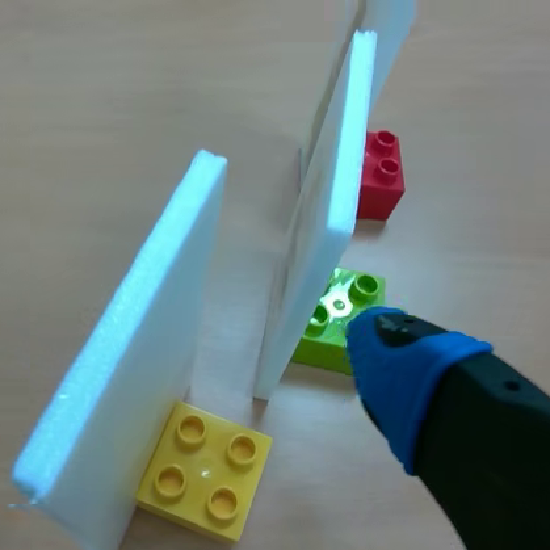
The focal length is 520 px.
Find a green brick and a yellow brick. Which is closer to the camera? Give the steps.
Green brick: pixel (353, 292), depth ≈ 18.8 cm
Yellow brick: pixel (202, 475), depth ≈ 16.3 cm
Comparison: 16.3 < 18.8
Answer: yellow brick
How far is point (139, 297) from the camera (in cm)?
8.8
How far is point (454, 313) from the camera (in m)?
0.208
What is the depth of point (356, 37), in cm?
13.2
